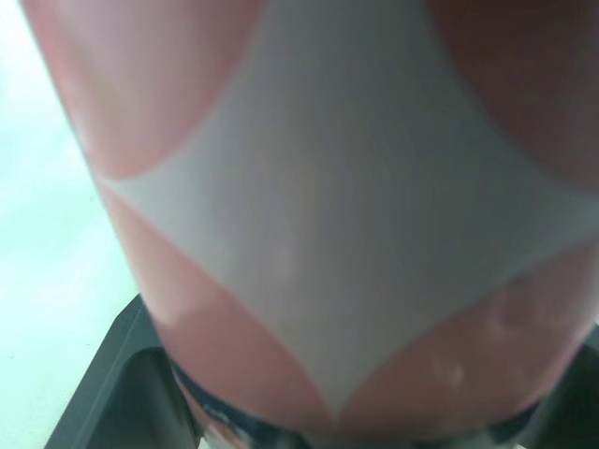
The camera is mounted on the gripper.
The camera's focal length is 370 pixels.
In this image, the depth of pixel (x=226, y=108) is roughly 4.2 cm.
The distance between the lens and pixel (x=149, y=192) is 5.2 cm.
The camera sees pixel (x=298, y=209) at a depth of 4.5 cm.
From the lens, pixel (x=272, y=113) is about 4.1 cm away.
